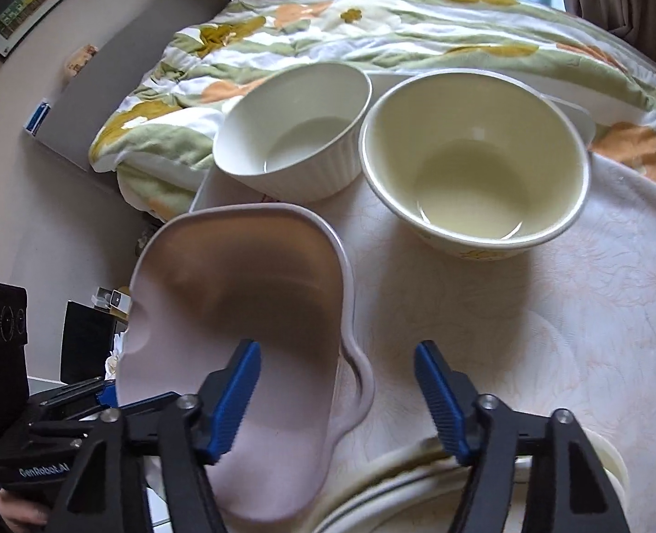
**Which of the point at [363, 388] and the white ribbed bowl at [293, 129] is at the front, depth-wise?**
the point at [363, 388]

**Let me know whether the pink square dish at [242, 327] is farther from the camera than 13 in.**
nope

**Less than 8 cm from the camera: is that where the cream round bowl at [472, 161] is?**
nope

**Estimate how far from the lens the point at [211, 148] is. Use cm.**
approximately 44.7 cm

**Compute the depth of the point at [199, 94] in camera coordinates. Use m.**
approximately 0.601 m

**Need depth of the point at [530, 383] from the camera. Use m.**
approximately 0.108 m

